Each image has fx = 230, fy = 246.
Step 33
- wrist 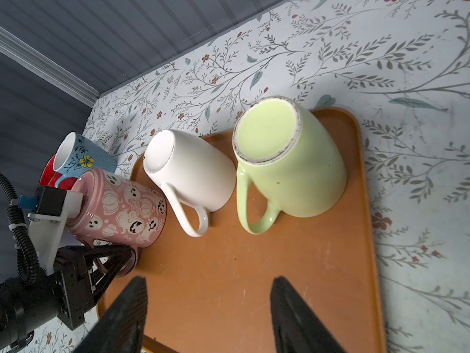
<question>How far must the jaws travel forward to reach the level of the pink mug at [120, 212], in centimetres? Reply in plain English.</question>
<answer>Along the tool axis, the pink mug at [120, 212] sits beyond the tool tip by 18.2 cm.</answer>
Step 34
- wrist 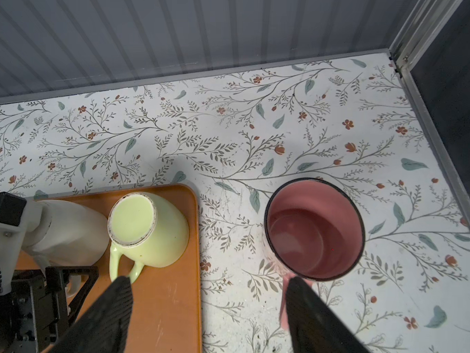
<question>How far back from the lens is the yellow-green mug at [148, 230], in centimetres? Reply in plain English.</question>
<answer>From where the picture was taken, the yellow-green mug at [148, 230] is about 24.6 cm away.</answer>
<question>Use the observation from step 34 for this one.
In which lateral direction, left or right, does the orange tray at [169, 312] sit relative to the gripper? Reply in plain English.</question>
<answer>The orange tray at [169, 312] lies to the gripper's left.</answer>
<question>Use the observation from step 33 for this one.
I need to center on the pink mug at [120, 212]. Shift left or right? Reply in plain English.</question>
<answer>With respect to the fingers, the pink mug at [120, 212] is located on the left.</answer>
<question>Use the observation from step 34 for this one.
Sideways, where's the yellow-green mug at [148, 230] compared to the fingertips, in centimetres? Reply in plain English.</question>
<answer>The TCP must translate sideways to align with the yellow-green mug at [148, 230], by 6.9 cm left.</answer>
